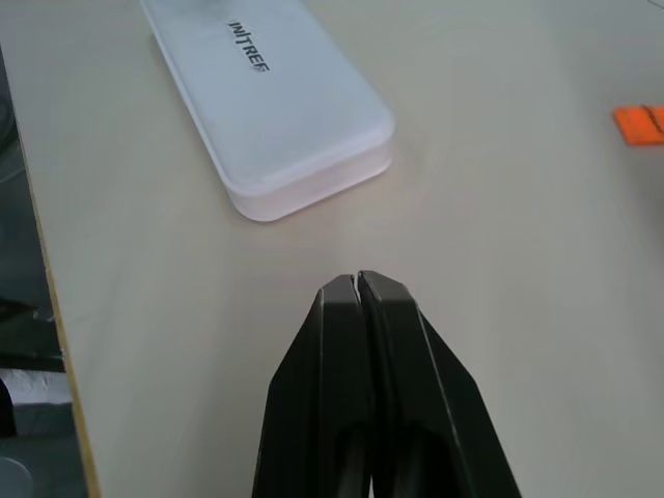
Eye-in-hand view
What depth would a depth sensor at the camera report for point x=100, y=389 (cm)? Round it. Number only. 14
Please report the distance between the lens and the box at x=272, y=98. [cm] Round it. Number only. 16
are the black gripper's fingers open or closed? closed
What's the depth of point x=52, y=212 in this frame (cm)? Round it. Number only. 18
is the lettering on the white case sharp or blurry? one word blurry
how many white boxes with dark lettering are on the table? just one
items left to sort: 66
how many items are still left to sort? 66 items
